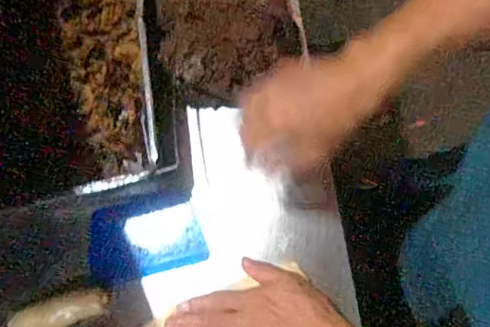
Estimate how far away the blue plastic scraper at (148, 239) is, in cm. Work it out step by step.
Edges: (87, 259), (201, 227)
Real size: about 13.1 cm
Size in pixels = sqrt((201 - 87)^2 + (259 - 227)^2) = 118 px
Focal length: about 470 px
Distance from the camera = focal length * real size / size in pixels = 470 * 13.1 / 118 = 52.2 cm
